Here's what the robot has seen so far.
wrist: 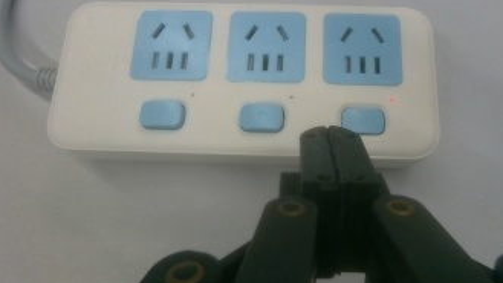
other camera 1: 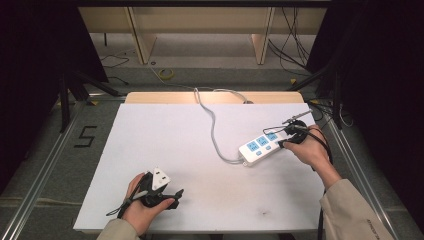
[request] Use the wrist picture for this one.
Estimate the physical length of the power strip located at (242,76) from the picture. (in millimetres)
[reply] 162 mm
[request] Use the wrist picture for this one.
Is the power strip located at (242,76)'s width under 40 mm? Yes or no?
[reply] no
